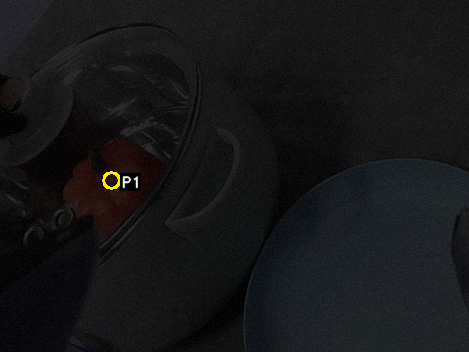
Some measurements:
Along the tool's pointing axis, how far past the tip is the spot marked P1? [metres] approximately 0.244 m
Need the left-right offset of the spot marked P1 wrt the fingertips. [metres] left 0.124 m
